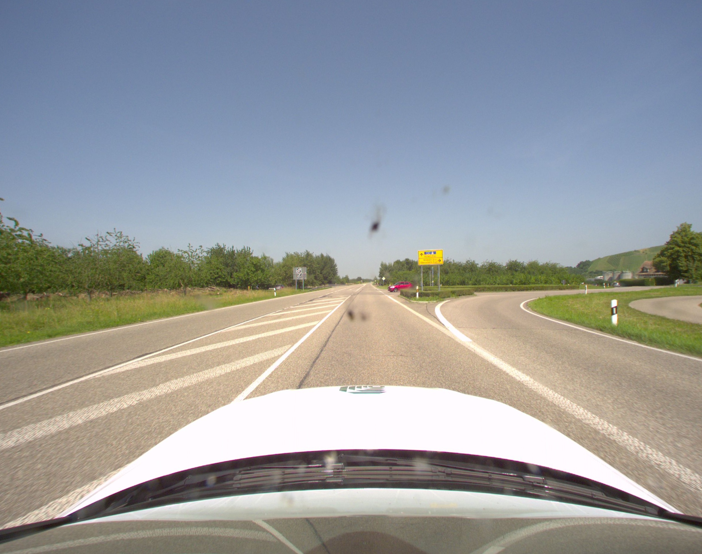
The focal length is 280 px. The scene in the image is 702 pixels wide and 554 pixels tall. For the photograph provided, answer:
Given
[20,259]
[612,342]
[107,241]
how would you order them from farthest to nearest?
[107,241]
[20,259]
[612,342]

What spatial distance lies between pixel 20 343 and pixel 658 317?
22830 millimetres

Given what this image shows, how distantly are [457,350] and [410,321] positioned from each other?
15.4 ft

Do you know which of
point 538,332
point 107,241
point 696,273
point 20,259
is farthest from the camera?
point 696,273

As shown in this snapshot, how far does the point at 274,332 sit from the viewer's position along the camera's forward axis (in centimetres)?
881

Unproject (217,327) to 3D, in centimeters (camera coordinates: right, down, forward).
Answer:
(-468, 176, 988)

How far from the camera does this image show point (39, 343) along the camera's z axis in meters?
7.83

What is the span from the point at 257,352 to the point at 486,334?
6.09m

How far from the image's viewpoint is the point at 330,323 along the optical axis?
1051 centimetres

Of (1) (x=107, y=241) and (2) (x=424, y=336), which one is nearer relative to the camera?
(2) (x=424, y=336)

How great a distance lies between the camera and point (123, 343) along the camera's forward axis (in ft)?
24.8

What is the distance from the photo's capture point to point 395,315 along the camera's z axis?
12290 millimetres

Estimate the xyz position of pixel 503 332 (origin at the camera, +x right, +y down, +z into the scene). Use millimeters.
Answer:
(4485, 1609, 8052)

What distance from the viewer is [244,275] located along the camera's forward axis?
4636cm

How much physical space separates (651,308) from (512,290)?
20.1m

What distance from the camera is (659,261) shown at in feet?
196

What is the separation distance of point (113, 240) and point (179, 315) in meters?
24.0

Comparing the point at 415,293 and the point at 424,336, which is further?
the point at 415,293

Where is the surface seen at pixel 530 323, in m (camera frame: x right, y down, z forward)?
(6.31, 1.60, 9.60)

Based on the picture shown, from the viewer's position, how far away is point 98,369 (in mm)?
5222

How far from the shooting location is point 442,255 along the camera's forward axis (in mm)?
24725

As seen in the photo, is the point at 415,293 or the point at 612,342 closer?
the point at 612,342

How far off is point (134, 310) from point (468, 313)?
16.9 metres
